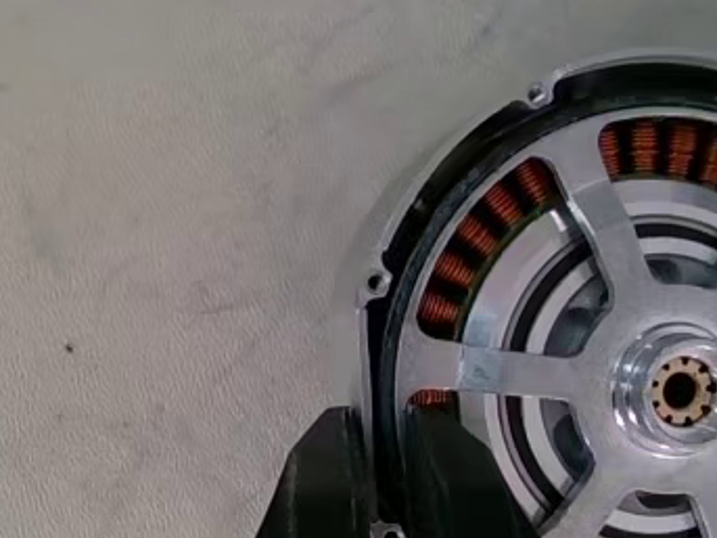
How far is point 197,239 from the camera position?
0.154 meters

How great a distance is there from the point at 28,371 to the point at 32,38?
64mm

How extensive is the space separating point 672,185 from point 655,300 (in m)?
0.016

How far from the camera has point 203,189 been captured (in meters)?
0.155

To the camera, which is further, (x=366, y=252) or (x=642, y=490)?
(x=366, y=252)

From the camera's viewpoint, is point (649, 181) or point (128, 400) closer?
point (649, 181)

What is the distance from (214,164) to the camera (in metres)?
0.156

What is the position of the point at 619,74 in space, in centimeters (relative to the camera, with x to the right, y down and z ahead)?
(3.5, -2.6, 11.4)

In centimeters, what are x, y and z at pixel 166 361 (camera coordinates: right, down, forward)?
(-3.6, 1.7, 15.0)

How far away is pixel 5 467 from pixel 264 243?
2.52 inches

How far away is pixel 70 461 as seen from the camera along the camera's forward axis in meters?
0.146

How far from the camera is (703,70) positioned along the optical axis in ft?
0.377

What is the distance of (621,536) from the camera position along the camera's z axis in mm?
109

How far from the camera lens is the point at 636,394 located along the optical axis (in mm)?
106

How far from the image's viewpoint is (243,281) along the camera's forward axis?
153 mm

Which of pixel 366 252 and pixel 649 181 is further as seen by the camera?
pixel 366 252

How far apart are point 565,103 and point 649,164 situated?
1.4 centimetres

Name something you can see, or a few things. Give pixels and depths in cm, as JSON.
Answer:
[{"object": "motor housing", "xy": [381, 279], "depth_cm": 11.3}, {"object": "spoked rotor", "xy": [672, 394], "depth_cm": 10.7}]
